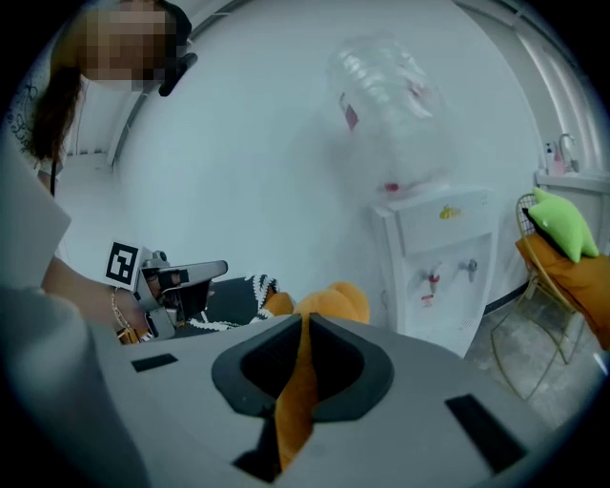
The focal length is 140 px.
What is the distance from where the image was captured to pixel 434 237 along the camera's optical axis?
242mm

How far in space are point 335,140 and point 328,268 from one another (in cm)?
52.9

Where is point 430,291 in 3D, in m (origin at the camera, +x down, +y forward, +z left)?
(0.123, 0.299, -0.324)

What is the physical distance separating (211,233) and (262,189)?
0.438 meters

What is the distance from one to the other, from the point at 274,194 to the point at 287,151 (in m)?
0.192

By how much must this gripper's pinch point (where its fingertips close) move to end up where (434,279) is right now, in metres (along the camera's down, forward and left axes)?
(0.033, 0.170, -0.316)

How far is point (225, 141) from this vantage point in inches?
22.65

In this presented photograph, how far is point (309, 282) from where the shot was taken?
0.694 meters

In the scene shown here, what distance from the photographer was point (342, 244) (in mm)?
592

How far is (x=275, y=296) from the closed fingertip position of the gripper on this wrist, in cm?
65.4

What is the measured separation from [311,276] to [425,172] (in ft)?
1.935

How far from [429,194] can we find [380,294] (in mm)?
501

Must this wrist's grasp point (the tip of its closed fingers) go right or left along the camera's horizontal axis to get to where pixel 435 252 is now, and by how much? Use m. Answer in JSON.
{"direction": "right", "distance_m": 0.285}

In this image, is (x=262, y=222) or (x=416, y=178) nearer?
(x=416, y=178)

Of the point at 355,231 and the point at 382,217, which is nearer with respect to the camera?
the point at 382,217

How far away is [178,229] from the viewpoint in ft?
2.795

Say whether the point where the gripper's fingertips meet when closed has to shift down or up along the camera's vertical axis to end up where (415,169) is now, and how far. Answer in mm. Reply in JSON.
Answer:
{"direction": "up", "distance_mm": 228}

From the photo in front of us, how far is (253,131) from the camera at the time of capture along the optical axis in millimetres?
531

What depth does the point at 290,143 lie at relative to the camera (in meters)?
0.516

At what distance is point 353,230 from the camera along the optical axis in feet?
1.843

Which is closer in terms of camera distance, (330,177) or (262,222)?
(330,177)

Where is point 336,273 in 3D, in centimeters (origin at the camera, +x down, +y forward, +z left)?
(13.1, 64.0, -14.1)

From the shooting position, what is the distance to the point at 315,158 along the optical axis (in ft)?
1.685

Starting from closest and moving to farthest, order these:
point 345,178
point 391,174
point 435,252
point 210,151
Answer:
point 435,252 → point 391,174 → point 345,178 → point 210,151

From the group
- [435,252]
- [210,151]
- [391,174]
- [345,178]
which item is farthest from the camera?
[210,151]

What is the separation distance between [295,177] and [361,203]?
28.0 cm

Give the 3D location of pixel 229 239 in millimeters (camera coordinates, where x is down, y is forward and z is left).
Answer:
(-24, 742, 421)
